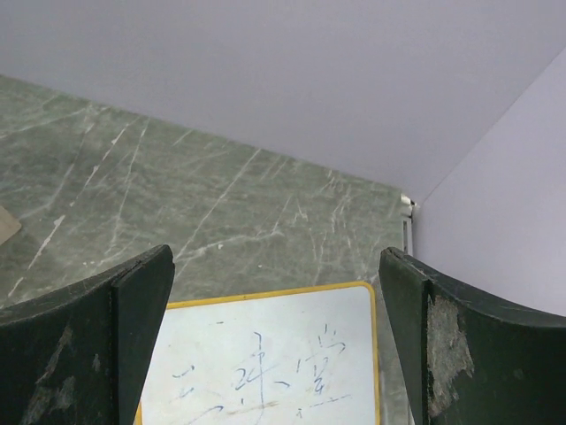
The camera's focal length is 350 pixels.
**Depth of the spot at (230, 115) from the viewer?
[A] 27.3 inches [B] 14.3 inches**
A

**Depth of the spot at (402, 43) from the viewer?
[A] 40.2 inches [B] 20.4 inches [C] 10.3 inches [D] 5.2 inches**
B

**Depth of the spot at (284, 301) from the viewer?
[A] 16.8 inches [B] 28.1 inches**
A

**Depth of the spot at (392, 257) from the viewer?
[A] 2.6 inches [B] 1.3 inches [C] 5.1 inches**
C

**Depth of the spot at (76, 244) from the viewer?
[A] 21.5 inches [B] 12.3 inches**
A

**Depth of the spot at (267, 226) from the viewer?
[A] 42.4 inches [B] 25.4 inches**
B

